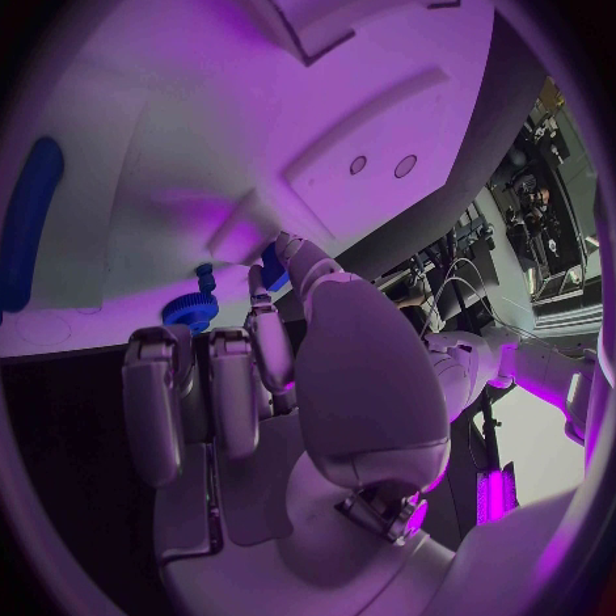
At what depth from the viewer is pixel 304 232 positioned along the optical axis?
14.5 cm

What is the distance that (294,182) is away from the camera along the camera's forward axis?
9.1cm

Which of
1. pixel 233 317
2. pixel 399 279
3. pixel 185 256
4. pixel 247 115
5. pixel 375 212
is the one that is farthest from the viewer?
pixel 399 279

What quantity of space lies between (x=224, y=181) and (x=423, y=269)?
1.361 meters

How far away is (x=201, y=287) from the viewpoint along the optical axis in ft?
0.406

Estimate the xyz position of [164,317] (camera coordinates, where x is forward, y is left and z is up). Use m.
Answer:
(0.142, 0.143, -0.008)

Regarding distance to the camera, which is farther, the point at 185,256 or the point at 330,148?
the point at 185,256

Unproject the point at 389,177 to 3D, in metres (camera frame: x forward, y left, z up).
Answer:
(0.117, -0.064, 0.082)

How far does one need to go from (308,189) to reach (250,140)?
4.3cm

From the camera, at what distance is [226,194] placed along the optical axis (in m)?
0.084

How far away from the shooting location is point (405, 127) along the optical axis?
77 mm

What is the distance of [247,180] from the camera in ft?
0.273

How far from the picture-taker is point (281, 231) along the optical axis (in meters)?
0.125

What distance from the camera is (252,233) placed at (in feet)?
0.374

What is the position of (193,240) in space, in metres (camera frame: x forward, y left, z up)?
(0.098, 0.075, 0.036)

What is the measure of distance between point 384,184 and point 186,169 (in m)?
0.136

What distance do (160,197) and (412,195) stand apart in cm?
21.7

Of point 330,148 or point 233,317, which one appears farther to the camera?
point 233,317

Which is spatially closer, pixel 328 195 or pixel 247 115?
pixel 247 115

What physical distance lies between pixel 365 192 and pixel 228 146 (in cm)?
10.1

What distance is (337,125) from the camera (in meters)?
0.074

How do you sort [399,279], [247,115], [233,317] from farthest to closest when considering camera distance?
[399,279], [233,317], [247,115]
